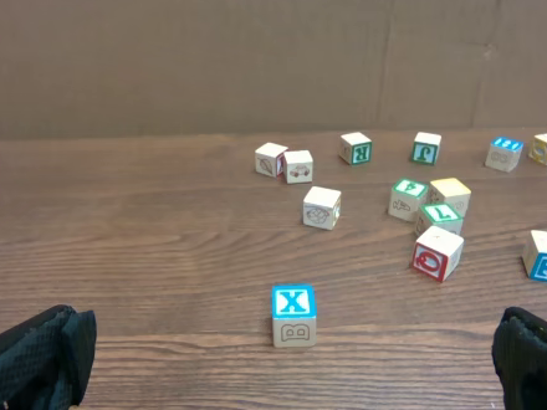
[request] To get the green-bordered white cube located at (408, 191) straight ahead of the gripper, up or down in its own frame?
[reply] Down.
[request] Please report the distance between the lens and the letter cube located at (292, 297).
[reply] 11.0 inches.
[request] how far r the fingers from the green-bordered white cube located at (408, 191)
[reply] 13.0 inches.
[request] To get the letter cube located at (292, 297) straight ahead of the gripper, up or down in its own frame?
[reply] Down.
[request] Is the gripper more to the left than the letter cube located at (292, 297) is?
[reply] Yes.
